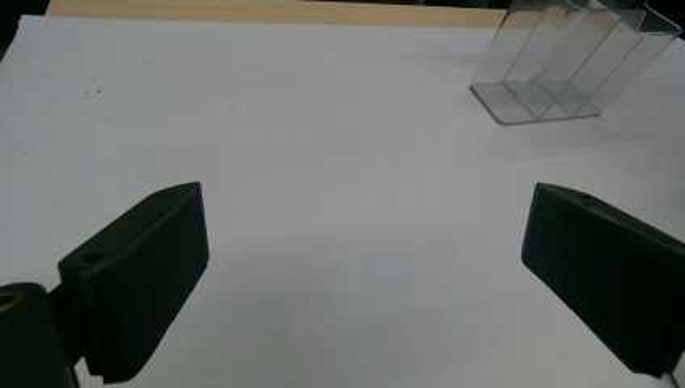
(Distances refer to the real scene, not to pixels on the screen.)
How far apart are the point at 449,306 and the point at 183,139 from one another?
19.8 centimetres

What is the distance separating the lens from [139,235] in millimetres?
68

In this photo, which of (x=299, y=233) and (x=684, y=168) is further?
(x=684, y=168)

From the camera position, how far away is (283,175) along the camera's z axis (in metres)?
0.23

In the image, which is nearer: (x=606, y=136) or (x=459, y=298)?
(x=459, y=298)

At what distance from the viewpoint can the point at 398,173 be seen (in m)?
0.25

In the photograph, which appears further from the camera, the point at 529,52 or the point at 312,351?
the point at 529,52

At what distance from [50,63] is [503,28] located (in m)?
0.35

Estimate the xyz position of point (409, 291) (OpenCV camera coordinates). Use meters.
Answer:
(0.037, 0.055, 0.196)

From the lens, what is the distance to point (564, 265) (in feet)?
0.29

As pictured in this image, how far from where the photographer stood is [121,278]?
0.204 ft

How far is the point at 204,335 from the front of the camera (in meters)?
0.16

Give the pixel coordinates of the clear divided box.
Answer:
[564, 73]

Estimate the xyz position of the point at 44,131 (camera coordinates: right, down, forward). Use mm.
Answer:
(-186, -39, 217)

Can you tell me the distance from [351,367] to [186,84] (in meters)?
0.23

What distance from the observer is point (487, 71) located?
1.051ft

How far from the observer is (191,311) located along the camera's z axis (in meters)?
0.17

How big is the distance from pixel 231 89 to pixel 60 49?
0.13 meters
